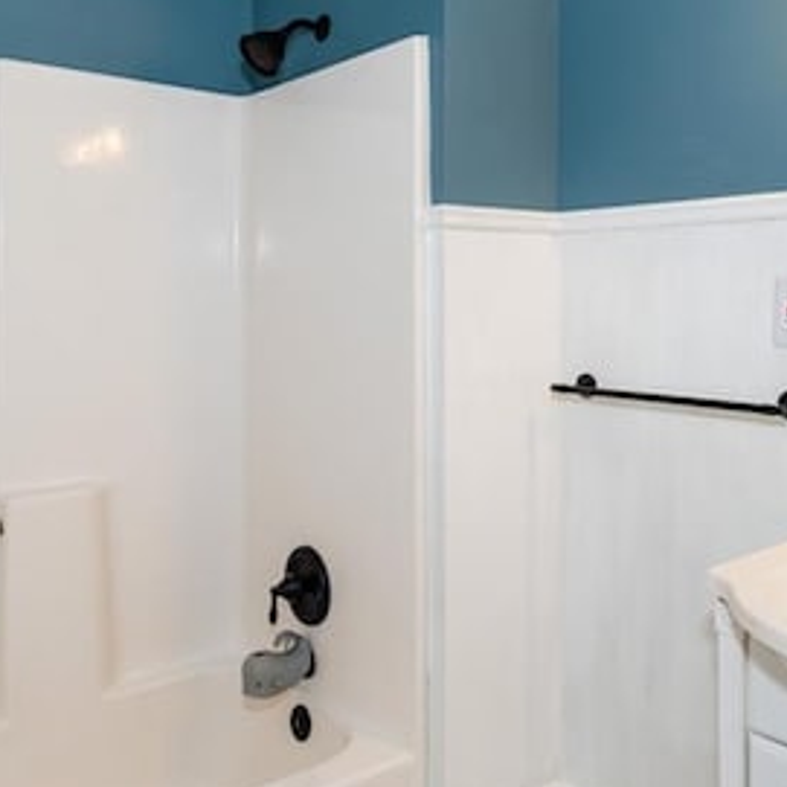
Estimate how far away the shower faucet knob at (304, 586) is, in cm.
193.3
